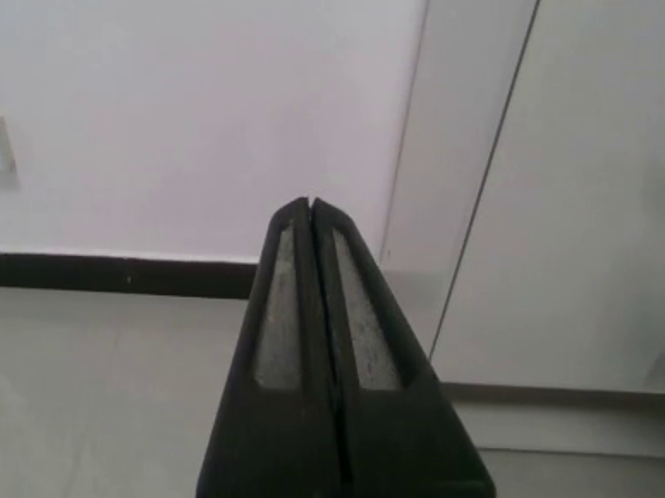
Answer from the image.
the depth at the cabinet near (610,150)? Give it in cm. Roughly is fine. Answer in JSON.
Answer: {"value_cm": 54}
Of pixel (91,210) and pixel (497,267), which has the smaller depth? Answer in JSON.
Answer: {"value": "pixel (497,267)"}
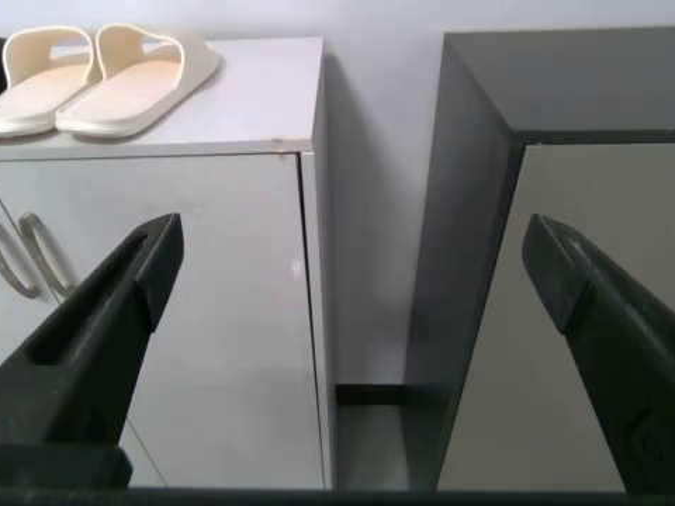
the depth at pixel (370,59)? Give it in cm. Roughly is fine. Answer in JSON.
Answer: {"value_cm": 65}
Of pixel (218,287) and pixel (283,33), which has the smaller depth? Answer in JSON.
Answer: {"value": "pixel (218,287)"}
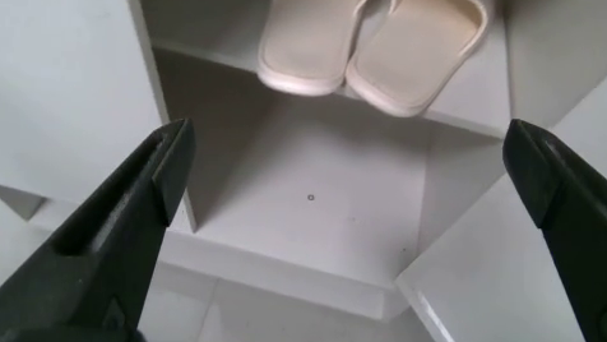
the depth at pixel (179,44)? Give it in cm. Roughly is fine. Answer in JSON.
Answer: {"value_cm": 38}
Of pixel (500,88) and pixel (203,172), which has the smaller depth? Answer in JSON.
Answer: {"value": "pixel (500,88)"}
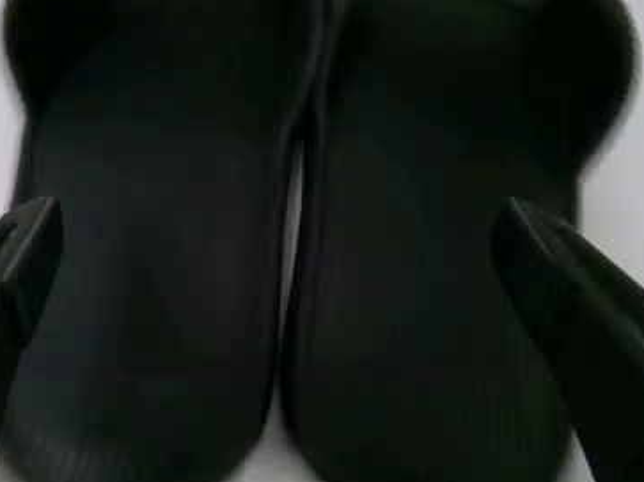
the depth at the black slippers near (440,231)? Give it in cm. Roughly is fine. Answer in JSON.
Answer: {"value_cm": 20}
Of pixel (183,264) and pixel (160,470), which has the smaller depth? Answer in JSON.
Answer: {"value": "pixel (160,470)"}
